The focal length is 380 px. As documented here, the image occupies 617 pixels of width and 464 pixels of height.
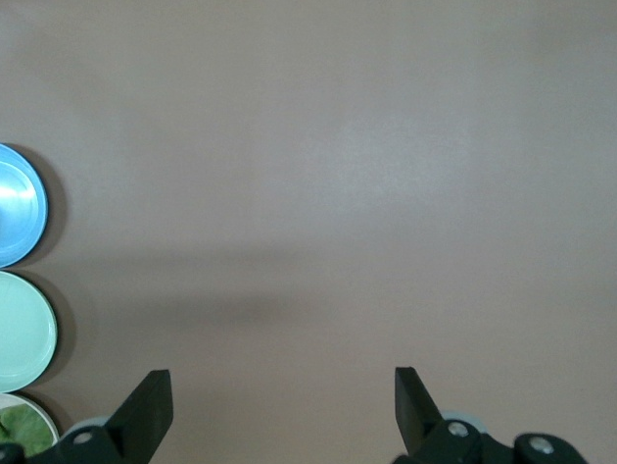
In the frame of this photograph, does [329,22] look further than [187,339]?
No

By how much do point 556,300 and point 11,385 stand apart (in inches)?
34.34

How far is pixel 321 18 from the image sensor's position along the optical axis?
1.864 ft

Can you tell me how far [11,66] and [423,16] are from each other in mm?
635

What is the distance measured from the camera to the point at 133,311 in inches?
23.86

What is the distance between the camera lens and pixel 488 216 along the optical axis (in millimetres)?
582

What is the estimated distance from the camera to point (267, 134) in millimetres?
582

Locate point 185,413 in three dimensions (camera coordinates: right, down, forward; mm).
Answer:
(-201, 297, 615)

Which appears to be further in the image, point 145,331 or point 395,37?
point 145,331

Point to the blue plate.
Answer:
(14, 204)

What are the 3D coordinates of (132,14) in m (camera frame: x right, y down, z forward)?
(-0.268, -0.331, 0.575)

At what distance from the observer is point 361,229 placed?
58.8cm

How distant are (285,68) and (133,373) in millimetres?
541

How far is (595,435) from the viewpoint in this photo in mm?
601

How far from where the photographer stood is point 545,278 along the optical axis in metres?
0.586

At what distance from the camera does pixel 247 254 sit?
0.596 m

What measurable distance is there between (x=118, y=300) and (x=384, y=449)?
0.493 metres
